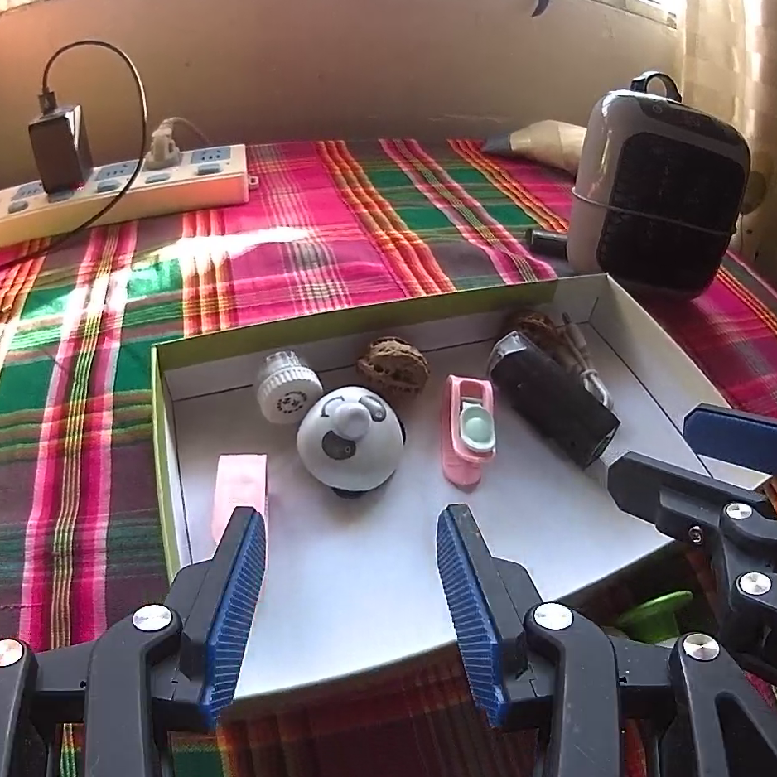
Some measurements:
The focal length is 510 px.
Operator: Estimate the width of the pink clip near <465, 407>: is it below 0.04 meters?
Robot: yes
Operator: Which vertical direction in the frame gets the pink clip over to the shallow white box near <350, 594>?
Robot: down
